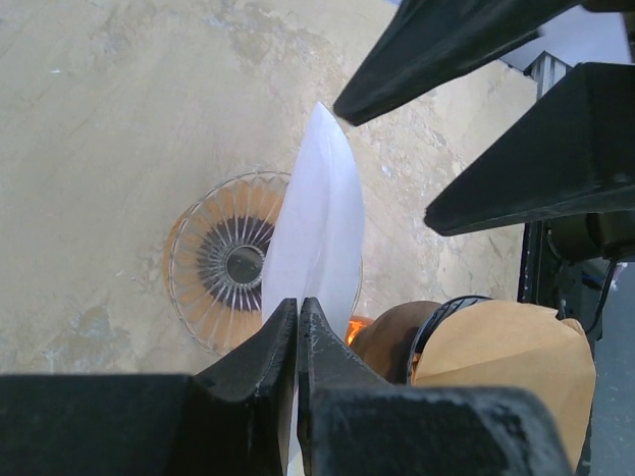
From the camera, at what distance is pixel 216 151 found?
0.412 meters

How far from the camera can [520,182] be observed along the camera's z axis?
4.59 inches

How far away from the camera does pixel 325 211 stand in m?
0.154

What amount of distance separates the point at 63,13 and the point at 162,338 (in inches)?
13.37

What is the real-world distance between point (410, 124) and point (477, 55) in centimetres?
44.0

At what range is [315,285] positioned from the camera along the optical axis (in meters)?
0.154

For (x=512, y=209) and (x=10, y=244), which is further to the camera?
(x=10, y=244)

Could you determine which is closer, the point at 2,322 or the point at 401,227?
the point at 2,322

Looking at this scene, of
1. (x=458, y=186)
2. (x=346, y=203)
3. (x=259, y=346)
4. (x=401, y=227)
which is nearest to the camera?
(x=259, y=346)

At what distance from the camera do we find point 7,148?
1.158 ft

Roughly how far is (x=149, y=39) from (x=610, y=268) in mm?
618

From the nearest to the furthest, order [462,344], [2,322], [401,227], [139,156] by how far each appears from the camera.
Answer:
[462,344]
[2,322]
[139,156]
[401,227]

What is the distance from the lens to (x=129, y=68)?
0.405m

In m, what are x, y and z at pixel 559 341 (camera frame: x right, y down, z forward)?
(0.129, 0.055, 0.208)

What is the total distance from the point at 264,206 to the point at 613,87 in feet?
0.629

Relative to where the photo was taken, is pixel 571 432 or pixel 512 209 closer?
pixel 512 209

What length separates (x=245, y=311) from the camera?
24.0 centimetres

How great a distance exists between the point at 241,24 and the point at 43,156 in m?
0.256

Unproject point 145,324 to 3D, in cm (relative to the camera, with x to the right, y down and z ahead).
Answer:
(-15.3, 7.7, 35.2)

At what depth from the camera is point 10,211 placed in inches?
13.44

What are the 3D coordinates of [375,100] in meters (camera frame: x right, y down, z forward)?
(0.014, -0.033, 0.095)

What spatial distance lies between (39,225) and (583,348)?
1.369 ft

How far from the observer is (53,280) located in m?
0.338
